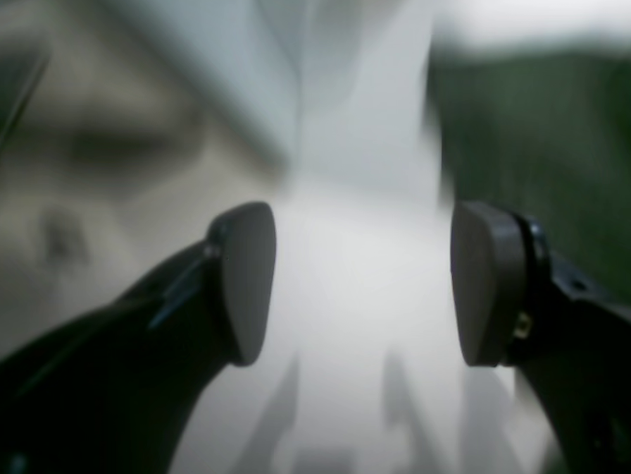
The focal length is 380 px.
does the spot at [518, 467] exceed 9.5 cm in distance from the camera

yes

